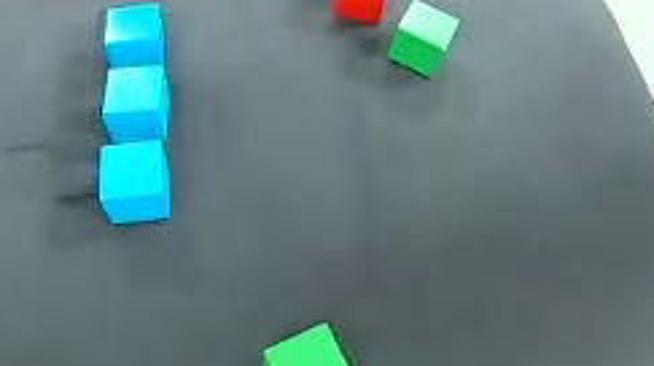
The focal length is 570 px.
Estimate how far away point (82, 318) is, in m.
0.263
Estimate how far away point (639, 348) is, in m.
0.272
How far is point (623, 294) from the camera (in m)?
0.282
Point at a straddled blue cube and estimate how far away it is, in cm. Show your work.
Pixel: (135, 168)
Opposite edges: (135, 143), (135, 222)
Apparent size = 222 - 143 = 79 px
True size: about 3.8 cm
Distance = focal length * true size / apparent size = 570 * 3.8 / 79 = 27.4 cm
